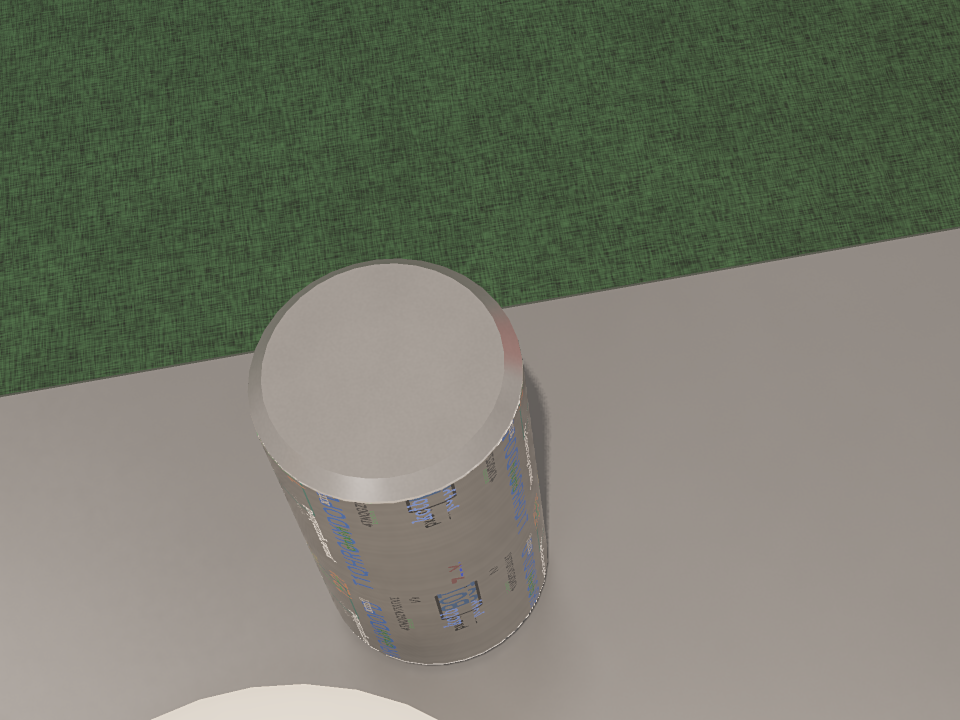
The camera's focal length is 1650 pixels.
Question: Which is closest to the camera between the can at 406,455 and pixel 690,224? Answer in a sentence.
Answer: The nearer to the camera, of the can at 406,455 and pixel 690,224, is the can at 406,455.

Question: What's the camera depth reading for pixel 400,631? Answer in a sentence.
Answer: Along the camera's viewing axis, pixel 400,631 is 45.5 cm out.

Question: Give me the range from the camera to pixel 118,655. Answer in a sentence.
Answer: The camera sees pixel 118,655 at a depth of 49.1 cm.

